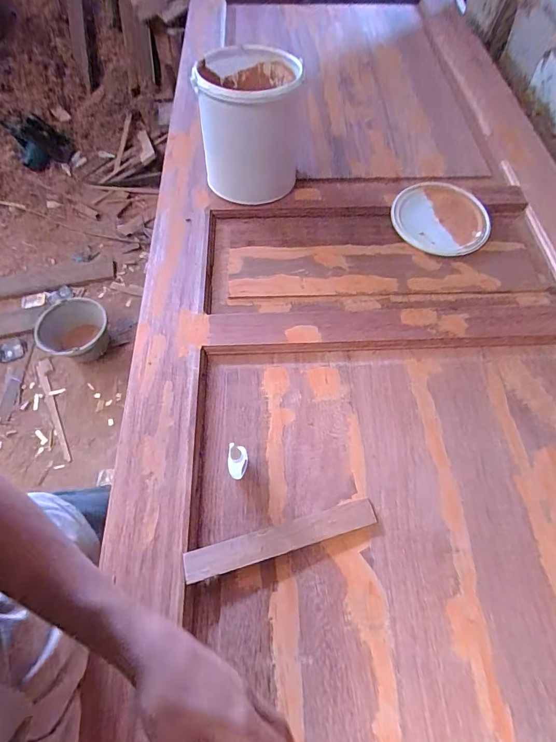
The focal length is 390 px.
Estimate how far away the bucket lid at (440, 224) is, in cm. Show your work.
Edge pixels: (390, 220), (490, 220)
True size ~ 18.9 cm
Size in the image = 490 - 390 = 100 px
Distance from the camera = focal length * true size / size in the image = 390 * 18.9 / 100 = 73.7 cm
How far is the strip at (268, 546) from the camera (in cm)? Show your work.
Edge pixels: (184, 570), (374, 510)
True size ~ 23.8 cm
Size in the image = sqrt((374 - 184)**2 + (570 - 510)**2) = 199 px
Distance from the camera = focal length * true size / size in the image = 390 * 23.8 / 199 = 46.6 cm
